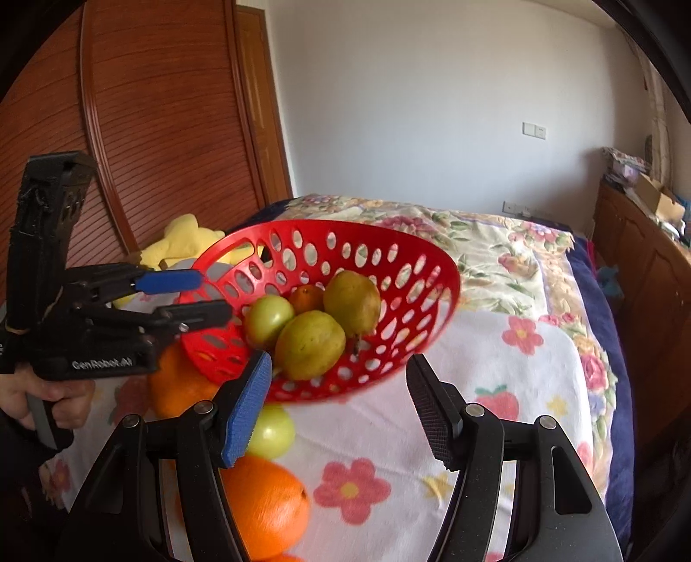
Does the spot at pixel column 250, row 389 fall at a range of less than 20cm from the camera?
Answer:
Yep.
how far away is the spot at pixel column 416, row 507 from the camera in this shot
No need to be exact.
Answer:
14cm.
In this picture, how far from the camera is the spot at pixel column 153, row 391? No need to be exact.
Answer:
16cm.
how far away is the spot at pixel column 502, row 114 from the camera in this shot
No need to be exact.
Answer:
120cm.
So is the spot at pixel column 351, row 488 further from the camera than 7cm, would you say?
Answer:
Yep.
